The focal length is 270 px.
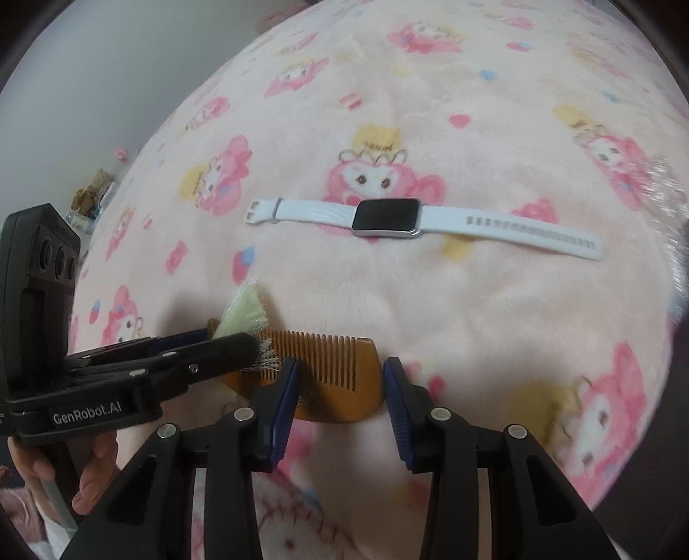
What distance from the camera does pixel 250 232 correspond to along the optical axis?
187mm

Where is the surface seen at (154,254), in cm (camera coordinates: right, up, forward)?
(-19.3, 4.2, 22.5)

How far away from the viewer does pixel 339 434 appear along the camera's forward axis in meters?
0.122

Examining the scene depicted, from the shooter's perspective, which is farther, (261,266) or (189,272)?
(189,272)

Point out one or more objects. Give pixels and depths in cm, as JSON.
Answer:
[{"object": "white smartwatch", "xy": [388, 218], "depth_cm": 14.6}, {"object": "wooden comb", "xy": [332, 379], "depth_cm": 11.1}]

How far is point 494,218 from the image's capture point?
122 mm

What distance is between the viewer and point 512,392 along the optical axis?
9.8cm

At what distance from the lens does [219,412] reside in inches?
6.06

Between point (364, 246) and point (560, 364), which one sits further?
point (364, 246)

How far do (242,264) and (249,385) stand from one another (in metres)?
0.086

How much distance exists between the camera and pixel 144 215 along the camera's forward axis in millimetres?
251

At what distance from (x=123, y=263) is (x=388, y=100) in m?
0.330

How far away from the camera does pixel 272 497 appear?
115 millimetres

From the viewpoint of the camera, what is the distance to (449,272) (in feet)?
0.416

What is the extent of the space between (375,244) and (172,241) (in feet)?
0.659

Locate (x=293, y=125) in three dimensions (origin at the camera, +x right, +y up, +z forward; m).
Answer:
(-0.042, 0.152, 0.201)

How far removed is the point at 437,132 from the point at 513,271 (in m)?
0.110

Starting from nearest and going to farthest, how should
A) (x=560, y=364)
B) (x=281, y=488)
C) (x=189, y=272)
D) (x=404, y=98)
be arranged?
1. (x=560, y=364)
2. (x=281, y=488)
3. (x=404, y=98)
4. (x=189, y=272)
